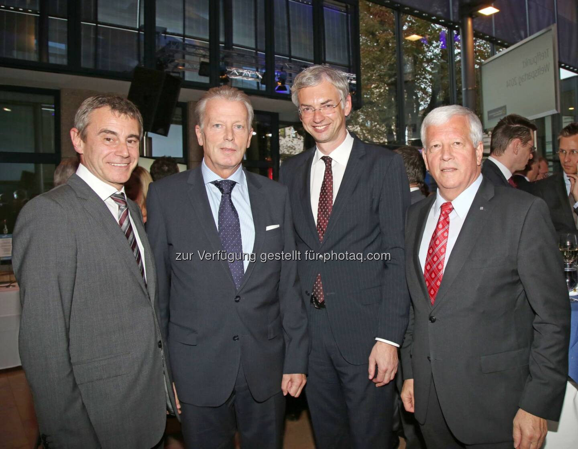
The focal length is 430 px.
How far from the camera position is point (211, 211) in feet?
5.95

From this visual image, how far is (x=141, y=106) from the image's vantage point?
4613mm

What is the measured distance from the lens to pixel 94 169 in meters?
1.60

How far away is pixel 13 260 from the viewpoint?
134 cm

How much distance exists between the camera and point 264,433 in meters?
1.81

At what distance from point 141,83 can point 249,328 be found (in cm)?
368

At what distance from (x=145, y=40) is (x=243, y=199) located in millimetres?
6620

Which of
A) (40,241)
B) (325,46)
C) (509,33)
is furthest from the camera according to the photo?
(509,33)

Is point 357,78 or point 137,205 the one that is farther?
point 357,78

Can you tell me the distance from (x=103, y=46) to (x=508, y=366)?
24.6 feet

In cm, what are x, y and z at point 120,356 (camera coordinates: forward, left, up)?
(147, 57, -45)

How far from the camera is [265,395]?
1.79 metres

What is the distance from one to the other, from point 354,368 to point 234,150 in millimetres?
1088

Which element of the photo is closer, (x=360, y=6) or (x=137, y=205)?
(x=137, y=205)

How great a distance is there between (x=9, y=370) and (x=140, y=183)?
2448 mm

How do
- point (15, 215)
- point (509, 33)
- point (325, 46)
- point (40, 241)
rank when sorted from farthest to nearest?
point (509, 33)
point (325, 46)
point (15, 215)
point (40, 241)

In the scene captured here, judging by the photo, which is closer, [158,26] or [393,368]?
[393,368]

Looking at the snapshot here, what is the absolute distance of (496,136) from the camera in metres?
4.02

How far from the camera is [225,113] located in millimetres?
1846

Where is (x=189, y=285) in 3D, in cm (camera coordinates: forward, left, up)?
(175, 40, -25)

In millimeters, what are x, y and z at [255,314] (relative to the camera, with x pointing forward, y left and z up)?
(1770, 136, -367)

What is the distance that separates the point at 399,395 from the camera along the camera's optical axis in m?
2.97

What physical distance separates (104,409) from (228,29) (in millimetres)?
8052
